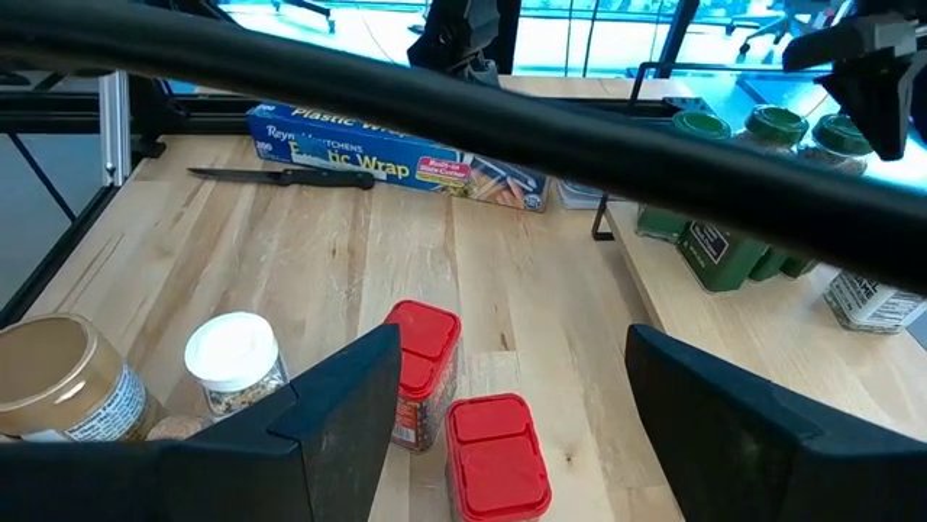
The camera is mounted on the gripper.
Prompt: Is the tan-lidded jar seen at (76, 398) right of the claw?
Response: No.

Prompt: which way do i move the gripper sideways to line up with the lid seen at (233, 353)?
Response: Left.

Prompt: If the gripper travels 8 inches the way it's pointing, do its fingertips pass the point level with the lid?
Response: Yes.

